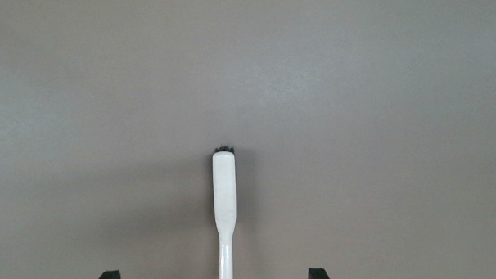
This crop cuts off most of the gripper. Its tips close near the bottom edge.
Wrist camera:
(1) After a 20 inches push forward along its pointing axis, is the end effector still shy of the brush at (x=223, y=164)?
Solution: nope
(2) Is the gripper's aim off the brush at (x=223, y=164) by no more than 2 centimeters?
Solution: yep
